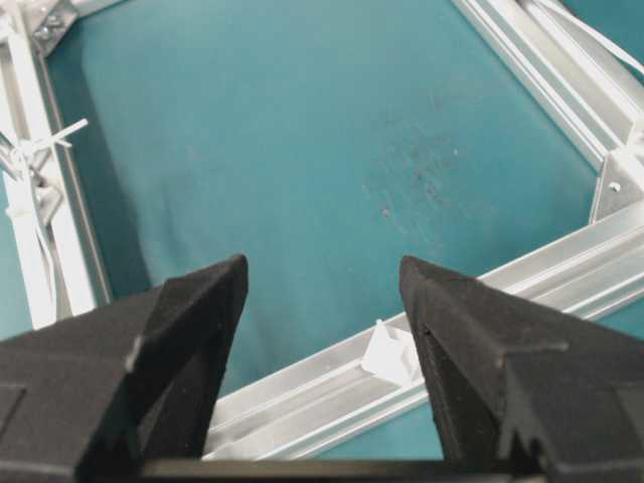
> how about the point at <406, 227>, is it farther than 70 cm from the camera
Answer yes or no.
No.
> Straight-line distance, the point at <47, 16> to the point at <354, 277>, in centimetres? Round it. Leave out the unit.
27
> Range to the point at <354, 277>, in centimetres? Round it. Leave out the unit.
30
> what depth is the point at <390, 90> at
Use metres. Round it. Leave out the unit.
0.36
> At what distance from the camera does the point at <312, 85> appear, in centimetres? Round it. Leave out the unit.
37
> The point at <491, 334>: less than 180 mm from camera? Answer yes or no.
Yes.
